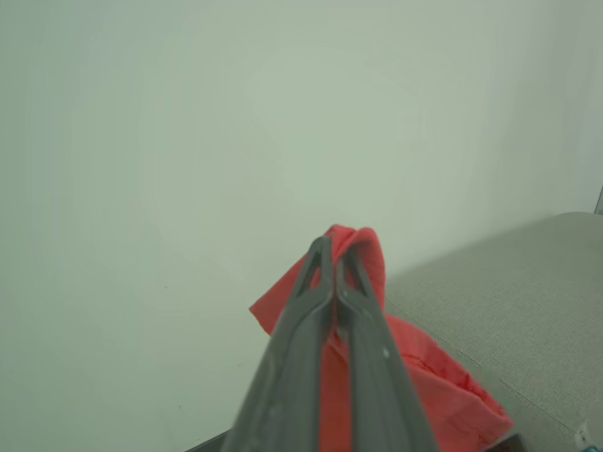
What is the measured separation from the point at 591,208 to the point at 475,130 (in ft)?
3.380

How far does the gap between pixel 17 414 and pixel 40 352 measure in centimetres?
10.5

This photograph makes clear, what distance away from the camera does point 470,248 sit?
2.871ft

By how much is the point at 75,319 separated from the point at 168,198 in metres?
0.212

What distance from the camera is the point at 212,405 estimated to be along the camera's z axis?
0.640 meters

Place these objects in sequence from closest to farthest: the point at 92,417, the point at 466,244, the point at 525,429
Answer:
the point at 525,429 → the point at 92,417 → the point at 466,244

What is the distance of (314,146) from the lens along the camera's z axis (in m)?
0.576

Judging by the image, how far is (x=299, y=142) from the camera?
21.94 inches

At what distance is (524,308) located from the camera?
0.564 metres

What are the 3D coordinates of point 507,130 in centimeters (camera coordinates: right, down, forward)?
(55.9, -26.2, 83.8)

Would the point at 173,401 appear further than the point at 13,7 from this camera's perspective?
Yes

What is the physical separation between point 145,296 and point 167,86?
0.998 ft

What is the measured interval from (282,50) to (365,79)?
167 mm

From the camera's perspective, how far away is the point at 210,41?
0.443 m

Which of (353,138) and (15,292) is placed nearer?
(15,292)

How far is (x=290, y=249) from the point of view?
0.619 metres

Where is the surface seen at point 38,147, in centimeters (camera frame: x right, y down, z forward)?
(-30.3, -9.1, 39.0)

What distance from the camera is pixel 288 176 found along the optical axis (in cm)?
56.8

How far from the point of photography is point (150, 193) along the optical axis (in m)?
0.468

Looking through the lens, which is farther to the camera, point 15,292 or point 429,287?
point 429,287

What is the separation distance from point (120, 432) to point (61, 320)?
244 millimetres

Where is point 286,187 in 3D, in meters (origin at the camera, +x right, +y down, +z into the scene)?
(-0.024, -0.066, 0.573)

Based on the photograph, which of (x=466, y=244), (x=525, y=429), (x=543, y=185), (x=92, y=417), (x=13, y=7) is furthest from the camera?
(x=543, y=185)
